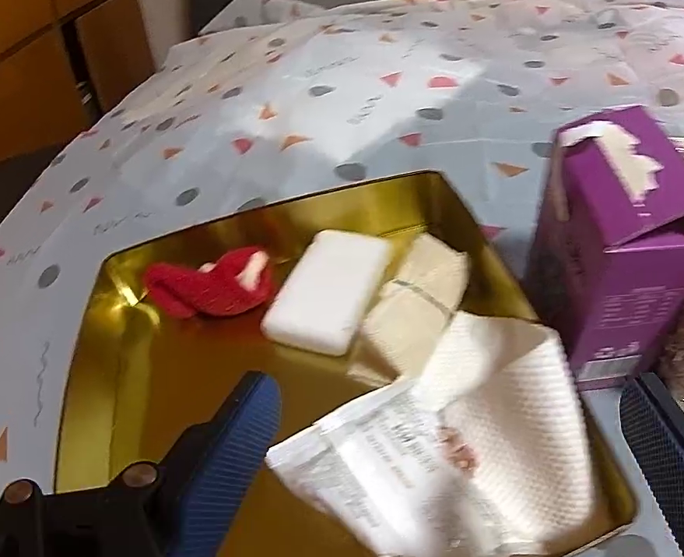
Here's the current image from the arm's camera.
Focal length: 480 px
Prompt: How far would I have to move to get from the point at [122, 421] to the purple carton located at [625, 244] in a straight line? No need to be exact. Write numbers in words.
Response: Thirty-two centimetres.

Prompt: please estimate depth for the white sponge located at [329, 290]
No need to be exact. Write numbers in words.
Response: Thirty-one centimetres.

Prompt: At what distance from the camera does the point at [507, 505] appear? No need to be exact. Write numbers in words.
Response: Twenty centimetres.

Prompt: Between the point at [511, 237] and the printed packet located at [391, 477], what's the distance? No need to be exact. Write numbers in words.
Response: Twenty-three centimetres.

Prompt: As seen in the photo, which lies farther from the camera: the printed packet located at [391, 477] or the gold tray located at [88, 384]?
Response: The gold tray.

